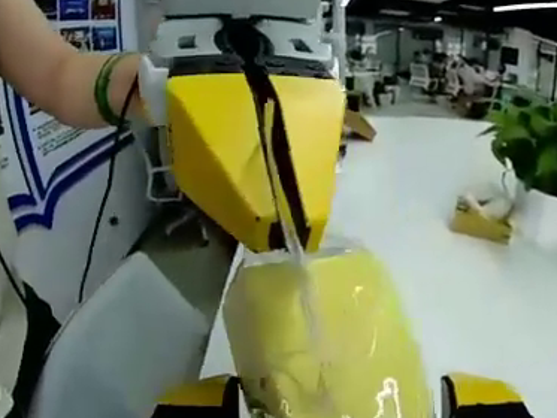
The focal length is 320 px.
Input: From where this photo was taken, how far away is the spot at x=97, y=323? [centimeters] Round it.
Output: 32 centimeters
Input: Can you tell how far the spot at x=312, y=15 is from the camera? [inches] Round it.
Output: 5 inches
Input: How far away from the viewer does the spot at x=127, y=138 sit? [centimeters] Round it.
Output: 200 centimeters
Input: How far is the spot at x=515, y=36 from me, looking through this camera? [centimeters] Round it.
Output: 381 centimeters
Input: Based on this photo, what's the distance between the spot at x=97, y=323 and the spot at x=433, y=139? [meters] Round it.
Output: 1.33 meters
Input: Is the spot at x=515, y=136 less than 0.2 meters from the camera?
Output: Nope
